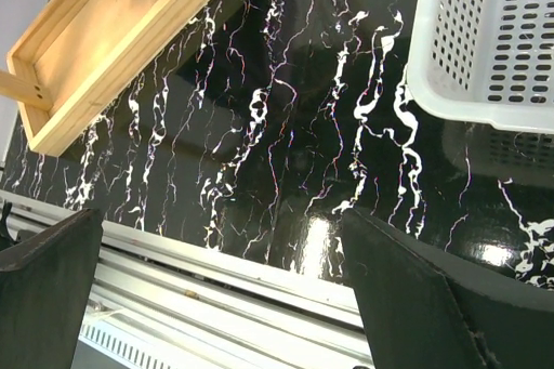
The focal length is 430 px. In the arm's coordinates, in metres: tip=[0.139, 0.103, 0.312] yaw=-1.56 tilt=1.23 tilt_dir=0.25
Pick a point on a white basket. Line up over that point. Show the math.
White basket: at (488, 53)
Spot straight below the gripper: (405, 256)
Gap right in the picture ≈ 0.095 m
Gap up in the picture ≈ 0.174 m
Picture right, in the arm's axes = (cos(yaw), sin(yaw)) = (cos(-1.56), sin(-1.56)) = (0.011, -1.000)
Picture up, in the arm's axes = (-sin(yaw), cos(yaw)) = (1.000, 0.011)
Move = gap right × picture right + gap up × picture up = 0.095 × (0.011, -1.000) + 0.174 × (1.000, 0.011) = (0.175, -0.093) m
Goal = tip + move = (0.139, 0.103) + (0.175, -0.093) = (0.314, 0.010) m
Length of the move = √(0.175² + (-0.093)²) = 0.198 m
Lined up before moving (within 0.02 m)? 0.198 ≥ 0.02, so no
